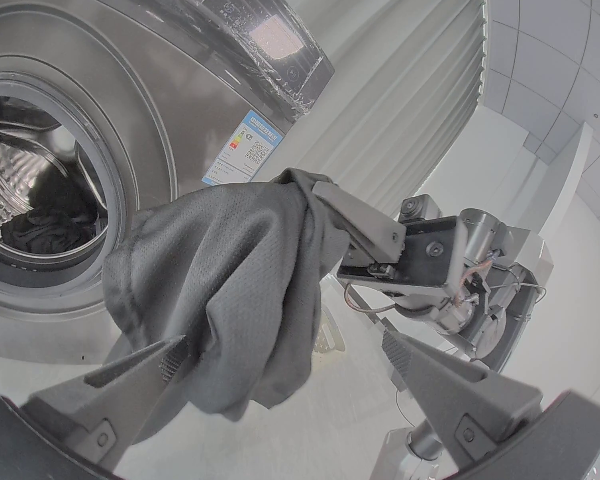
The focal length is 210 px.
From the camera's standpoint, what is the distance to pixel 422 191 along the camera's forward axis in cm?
212.2

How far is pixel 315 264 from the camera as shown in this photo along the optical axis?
108 mm

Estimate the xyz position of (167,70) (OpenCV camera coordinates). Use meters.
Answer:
(-0.122, -0.162, 0.135)

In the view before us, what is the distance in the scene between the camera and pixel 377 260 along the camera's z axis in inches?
5.49

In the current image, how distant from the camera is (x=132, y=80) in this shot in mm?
123

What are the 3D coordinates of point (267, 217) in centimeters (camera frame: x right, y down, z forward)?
(-1.6, -1.1, 9.9)

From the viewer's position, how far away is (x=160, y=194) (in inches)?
8.77

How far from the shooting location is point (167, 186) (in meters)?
0.22

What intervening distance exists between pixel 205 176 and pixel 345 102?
811 millimetres

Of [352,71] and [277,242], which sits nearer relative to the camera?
[277,242]

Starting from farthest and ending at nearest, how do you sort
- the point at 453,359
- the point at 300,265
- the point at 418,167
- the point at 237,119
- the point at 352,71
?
the point at 418,167
the point at 352,71
the point at 237,119
the point at 300,265
the point at 453,359

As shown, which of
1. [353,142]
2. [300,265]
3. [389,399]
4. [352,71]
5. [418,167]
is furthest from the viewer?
[418,167]

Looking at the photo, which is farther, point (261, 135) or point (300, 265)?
point (261, 135)

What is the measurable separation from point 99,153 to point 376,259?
0.28m

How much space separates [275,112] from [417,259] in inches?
9.11

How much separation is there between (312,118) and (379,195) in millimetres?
1006

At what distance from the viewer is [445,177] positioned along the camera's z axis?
2.01 meters

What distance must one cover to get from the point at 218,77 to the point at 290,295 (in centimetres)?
22.1

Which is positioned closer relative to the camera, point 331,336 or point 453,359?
point 453,359

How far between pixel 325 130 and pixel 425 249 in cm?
85.4

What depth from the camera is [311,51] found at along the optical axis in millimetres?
200

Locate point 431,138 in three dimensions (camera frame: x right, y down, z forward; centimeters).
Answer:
(113.6, -84.6, 149.1)

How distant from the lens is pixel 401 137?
1.21 metres
